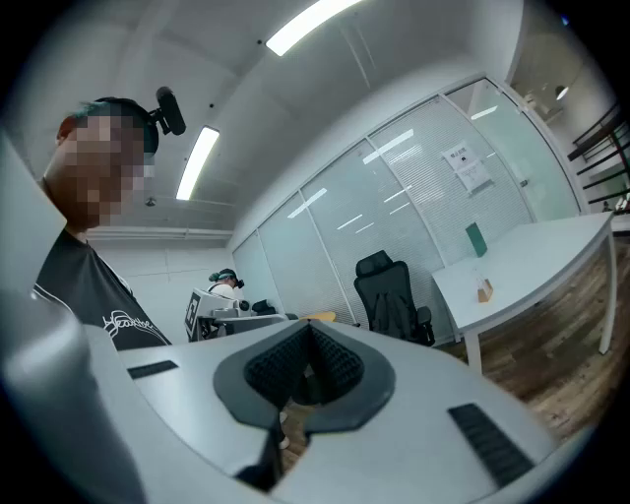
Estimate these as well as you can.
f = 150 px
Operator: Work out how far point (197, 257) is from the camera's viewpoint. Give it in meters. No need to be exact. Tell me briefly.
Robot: Somewhere near 2.7 m.
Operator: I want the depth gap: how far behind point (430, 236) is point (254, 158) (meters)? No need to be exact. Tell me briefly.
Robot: About 1.4 m.
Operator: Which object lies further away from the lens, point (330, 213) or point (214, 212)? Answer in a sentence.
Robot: The more distant is point (214, 212).
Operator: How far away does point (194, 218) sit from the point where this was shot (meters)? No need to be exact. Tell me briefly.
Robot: Maybe 2.8 m.
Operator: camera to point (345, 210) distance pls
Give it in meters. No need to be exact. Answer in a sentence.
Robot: Its depth is about 1.7 m.
